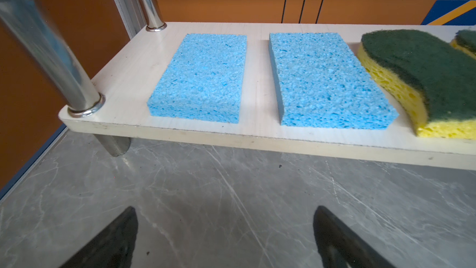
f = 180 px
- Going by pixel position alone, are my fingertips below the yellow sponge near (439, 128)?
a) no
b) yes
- b
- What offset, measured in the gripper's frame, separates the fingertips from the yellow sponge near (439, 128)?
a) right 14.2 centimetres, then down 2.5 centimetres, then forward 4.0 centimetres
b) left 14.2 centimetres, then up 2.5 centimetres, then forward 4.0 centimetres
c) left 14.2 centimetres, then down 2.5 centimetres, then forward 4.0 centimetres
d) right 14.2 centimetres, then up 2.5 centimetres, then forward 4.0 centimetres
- d
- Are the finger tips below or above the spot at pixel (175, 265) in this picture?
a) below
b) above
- b
